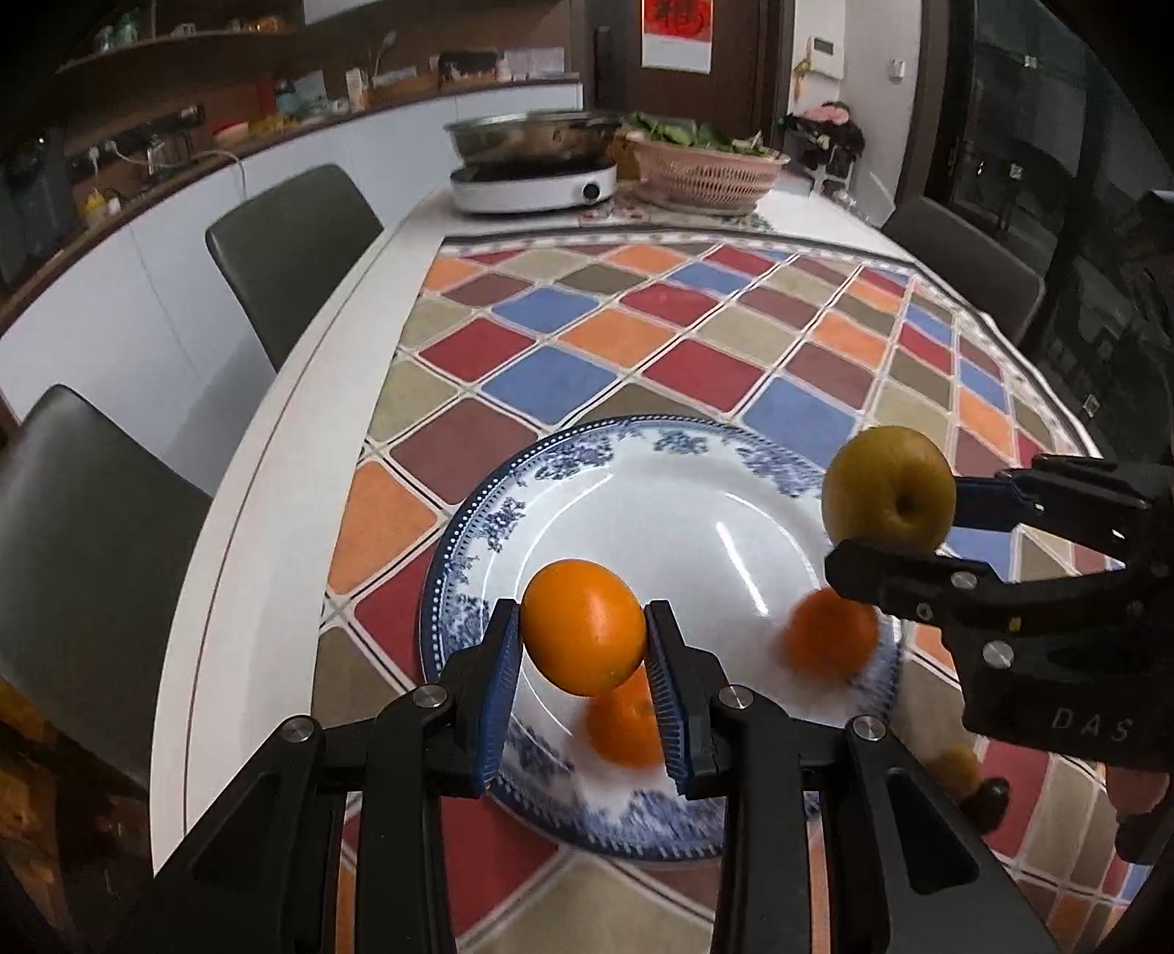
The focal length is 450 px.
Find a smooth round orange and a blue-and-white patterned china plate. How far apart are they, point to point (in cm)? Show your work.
Smooth round orange: at (580, 617), depth ~ 10.3 cm
Blue-and-white patterned china plate: at (703, 514), depth ~ 22.1 cm
Offset across the image ~ 6.4 cm
Depth offset = 22.1 - 10.3 = 11.8 cm
Straight-line distance = sqrt(offset across the image**2 + depth offset**2) = sqrt(6.4**2 + 11.8**2) = 13.4 cm
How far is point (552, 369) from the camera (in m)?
0.303
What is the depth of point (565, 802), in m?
0.135
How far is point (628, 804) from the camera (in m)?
0.136
